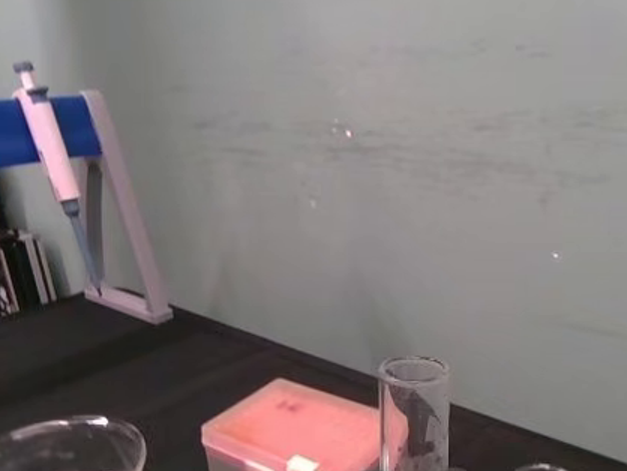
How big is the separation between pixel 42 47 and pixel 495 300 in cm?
120.4

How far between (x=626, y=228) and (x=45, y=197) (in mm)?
1482

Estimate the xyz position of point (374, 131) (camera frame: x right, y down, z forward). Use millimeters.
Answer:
(88, -148, 851)

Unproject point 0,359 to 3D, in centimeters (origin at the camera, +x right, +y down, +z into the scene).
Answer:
(-34.5, 13.9, 68.2)

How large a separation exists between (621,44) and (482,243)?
28.8cm

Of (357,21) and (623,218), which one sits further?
(357,21)

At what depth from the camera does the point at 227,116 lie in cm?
106.3

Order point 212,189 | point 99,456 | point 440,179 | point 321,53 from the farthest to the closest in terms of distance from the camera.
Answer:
1. point 212,189
2. point 321,53
3. point 440,179
4. point 99,456

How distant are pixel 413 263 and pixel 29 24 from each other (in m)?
1.124

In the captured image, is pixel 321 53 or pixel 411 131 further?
pixel 321 53

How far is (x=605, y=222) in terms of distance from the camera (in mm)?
650

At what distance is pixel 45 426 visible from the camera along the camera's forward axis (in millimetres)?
308

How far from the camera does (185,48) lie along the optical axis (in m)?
1.094

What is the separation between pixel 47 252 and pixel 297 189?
42.06 inches

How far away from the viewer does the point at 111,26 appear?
4.046 feet

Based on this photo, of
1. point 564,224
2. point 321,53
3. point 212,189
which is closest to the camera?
point 564,224

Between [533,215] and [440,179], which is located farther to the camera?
[440,179]

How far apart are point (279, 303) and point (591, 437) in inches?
23.09

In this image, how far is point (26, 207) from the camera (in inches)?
69.62

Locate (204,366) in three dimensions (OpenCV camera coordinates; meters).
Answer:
(-0.112, 0.136, 0.618)

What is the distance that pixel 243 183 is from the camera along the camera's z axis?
3.541 ft

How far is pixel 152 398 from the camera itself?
0.565 meters

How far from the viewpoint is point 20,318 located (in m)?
0.797
